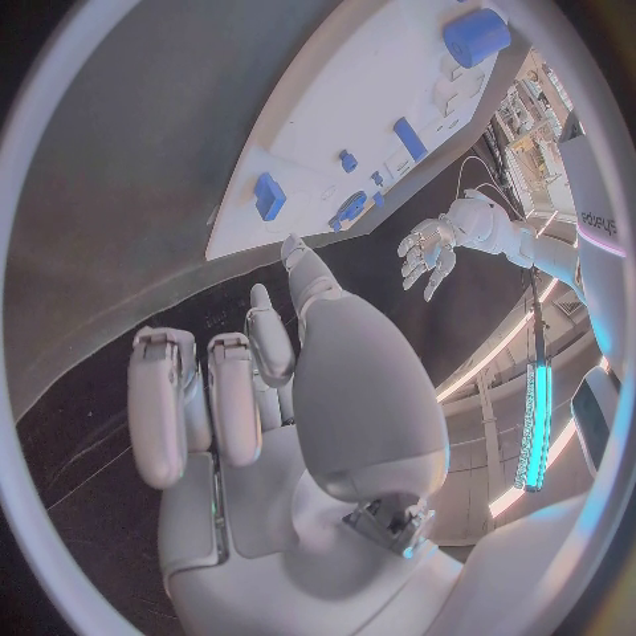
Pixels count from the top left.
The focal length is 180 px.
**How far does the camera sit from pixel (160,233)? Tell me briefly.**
Around 3.9 inches.

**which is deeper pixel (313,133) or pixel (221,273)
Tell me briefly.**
Looks like pixel (221,273).

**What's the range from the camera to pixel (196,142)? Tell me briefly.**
It's about 2.7 inches away.

